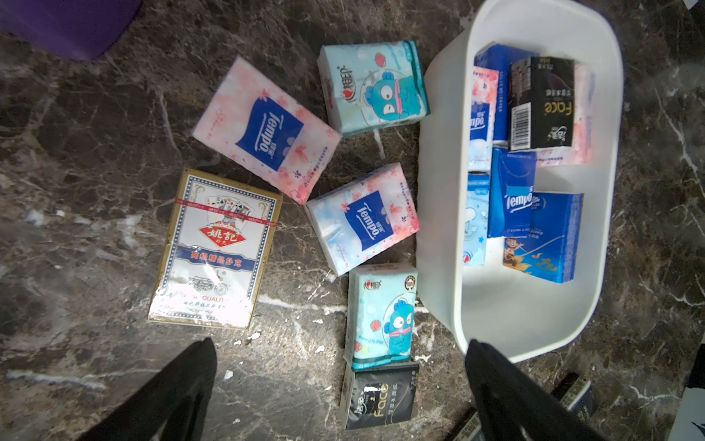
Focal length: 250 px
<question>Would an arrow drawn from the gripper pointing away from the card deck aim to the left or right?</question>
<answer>Right.</answer>
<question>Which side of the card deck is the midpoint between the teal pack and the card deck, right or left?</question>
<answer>Right.</answer>
